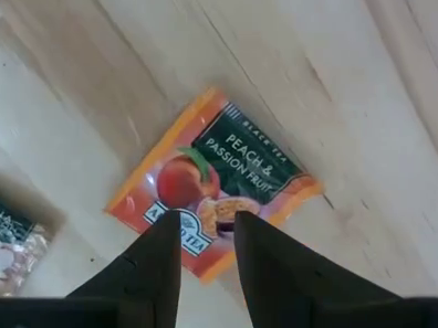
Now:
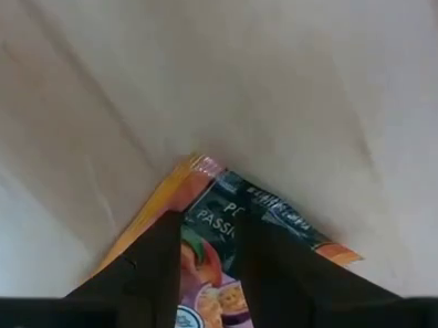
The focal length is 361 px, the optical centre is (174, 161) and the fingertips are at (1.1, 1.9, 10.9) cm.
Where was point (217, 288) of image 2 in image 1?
[215, 200]
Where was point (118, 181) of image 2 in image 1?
[145, 111]
